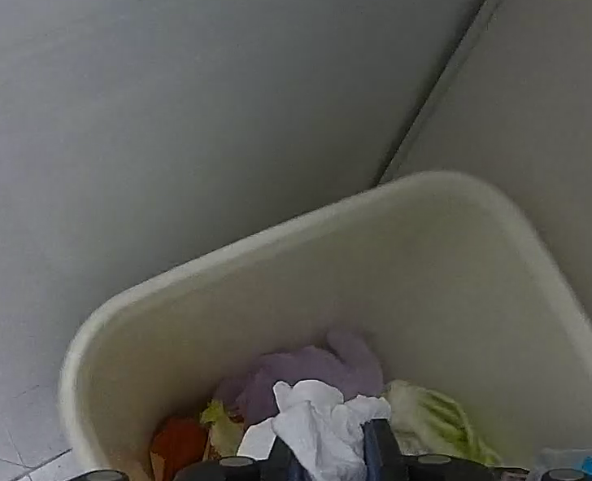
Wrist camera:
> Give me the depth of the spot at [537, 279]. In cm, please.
I'd say 26.5 centimeters.
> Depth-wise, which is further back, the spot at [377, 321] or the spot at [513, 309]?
My answer is the spot at [377, 321].
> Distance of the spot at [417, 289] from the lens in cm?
Estimated at 33.5 centimeters.
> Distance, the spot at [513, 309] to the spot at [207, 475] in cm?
roughly 22.8 centimeters
